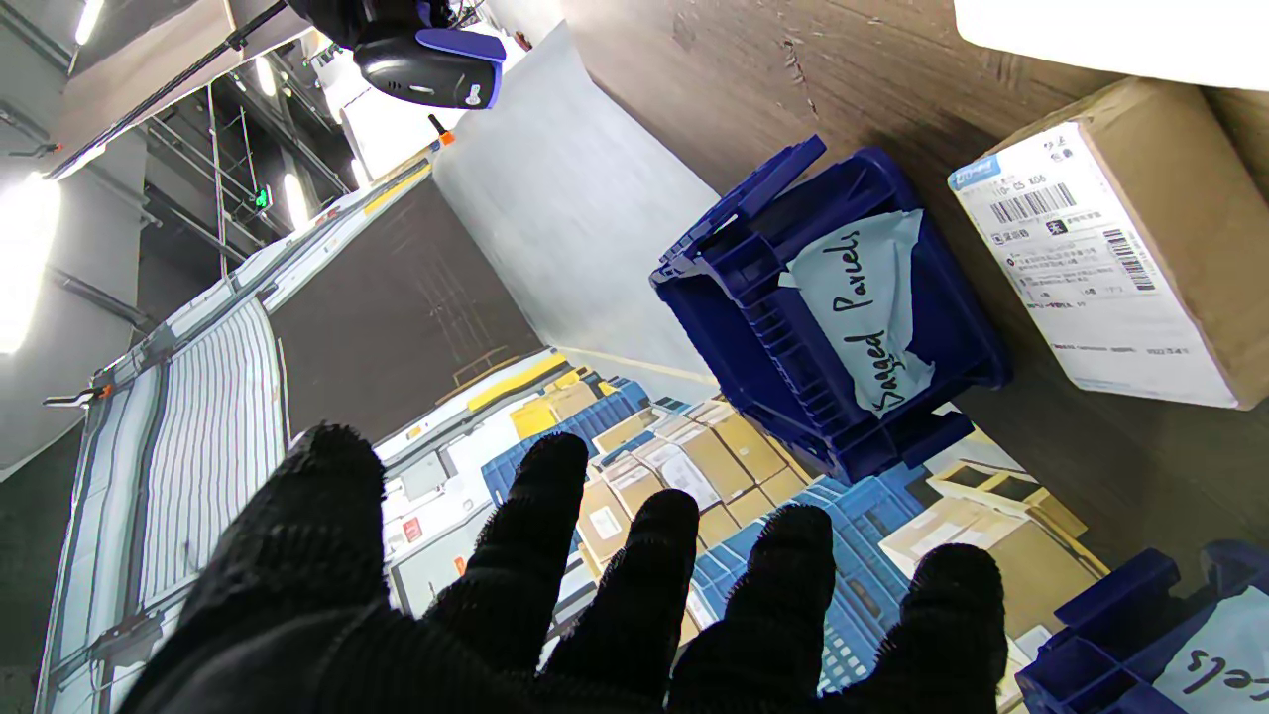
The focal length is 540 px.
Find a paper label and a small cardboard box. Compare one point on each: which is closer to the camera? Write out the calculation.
Paper label: pixel (1046, 211), depth ≈ 22.7 cm
Small cardboard box: pixel (1112, 201), depth ≈ 19.9 cm
Compare the depths: 19.9 < 22.7
Closer to the camera: small cardboard box
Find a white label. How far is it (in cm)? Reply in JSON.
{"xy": [606, 524], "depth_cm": 57.9}
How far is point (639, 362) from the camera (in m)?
0.699
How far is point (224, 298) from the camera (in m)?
1.028
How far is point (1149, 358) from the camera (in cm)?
22.2
